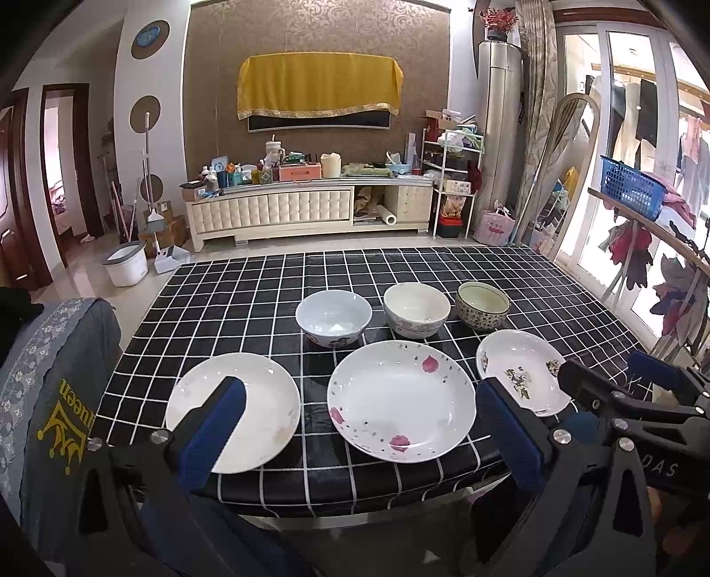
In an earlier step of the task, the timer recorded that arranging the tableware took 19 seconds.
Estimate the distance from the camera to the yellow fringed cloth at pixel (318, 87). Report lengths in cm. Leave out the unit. 145.6
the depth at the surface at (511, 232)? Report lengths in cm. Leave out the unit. 190.1
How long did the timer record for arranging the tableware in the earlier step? The timer recorded 19 seconds for arranging the tableware.
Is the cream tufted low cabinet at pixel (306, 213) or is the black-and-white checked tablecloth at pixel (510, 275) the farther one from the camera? cream tufted low cabinet
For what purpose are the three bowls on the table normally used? Holding or serving food
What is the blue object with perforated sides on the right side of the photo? A plastic basket
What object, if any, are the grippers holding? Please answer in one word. Nothing
